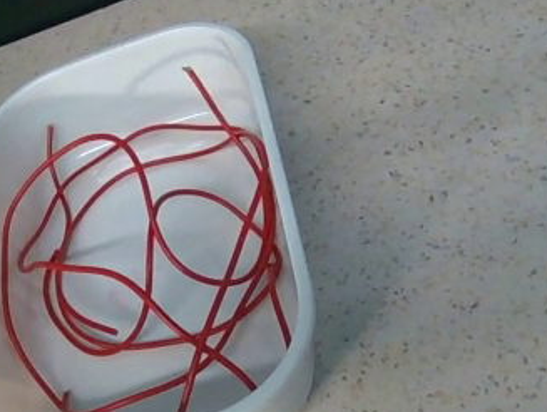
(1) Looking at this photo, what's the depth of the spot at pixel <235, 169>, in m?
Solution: Its depth is about 0.383 m.
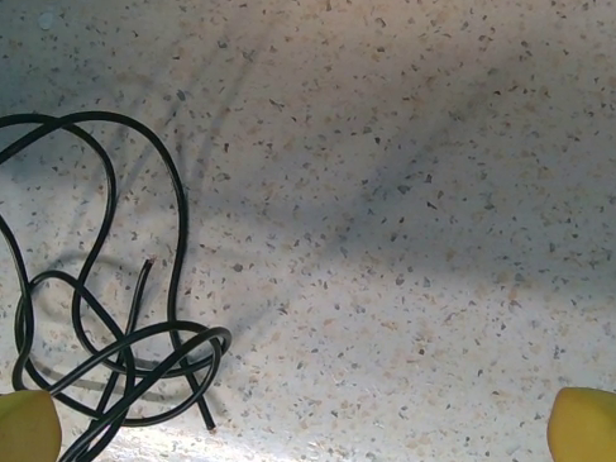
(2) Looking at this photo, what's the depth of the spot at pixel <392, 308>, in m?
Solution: Its depth is about 0.186 m.
